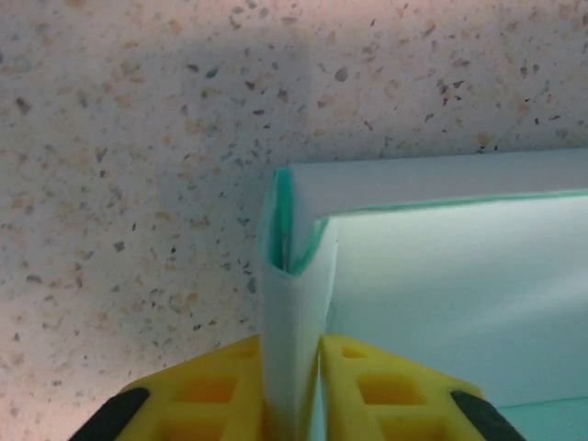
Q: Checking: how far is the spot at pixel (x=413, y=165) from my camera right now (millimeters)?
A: 93 mm
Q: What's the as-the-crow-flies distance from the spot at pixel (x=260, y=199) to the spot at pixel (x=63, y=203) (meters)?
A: 0.051 m
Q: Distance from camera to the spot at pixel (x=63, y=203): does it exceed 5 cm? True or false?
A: true
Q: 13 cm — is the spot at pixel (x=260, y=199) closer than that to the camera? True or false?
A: true
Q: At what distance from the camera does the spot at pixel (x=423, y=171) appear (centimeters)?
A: 8.8 cm
